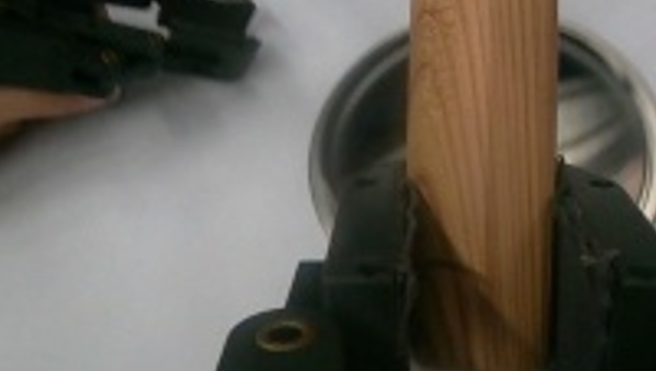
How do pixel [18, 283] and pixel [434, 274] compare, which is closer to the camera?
pixel [434, 274]
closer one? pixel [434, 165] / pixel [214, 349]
pixel [434, 165]
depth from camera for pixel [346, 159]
306 mm
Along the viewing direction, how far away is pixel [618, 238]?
80 mm
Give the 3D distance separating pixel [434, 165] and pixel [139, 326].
220 mm
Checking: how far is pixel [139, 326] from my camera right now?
292 mm
